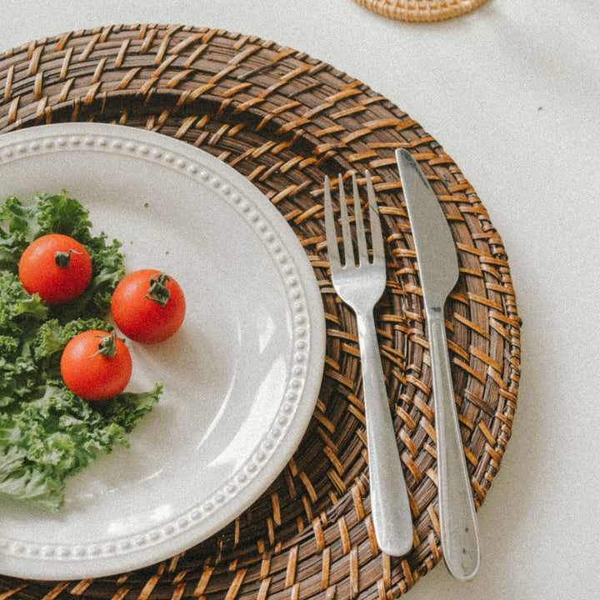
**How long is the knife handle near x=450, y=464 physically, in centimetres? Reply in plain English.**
That's around 13.2 centimetres.

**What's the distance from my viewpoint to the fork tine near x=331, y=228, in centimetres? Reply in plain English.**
About 48.8 centimetres.

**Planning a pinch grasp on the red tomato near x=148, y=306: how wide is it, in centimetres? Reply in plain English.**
Roughly 3.7 centimetres.

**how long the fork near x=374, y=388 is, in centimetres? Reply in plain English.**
About 19.4 centimetres, I think.

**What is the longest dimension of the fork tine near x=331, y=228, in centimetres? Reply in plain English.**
My estimate is 4.9 centimetres.

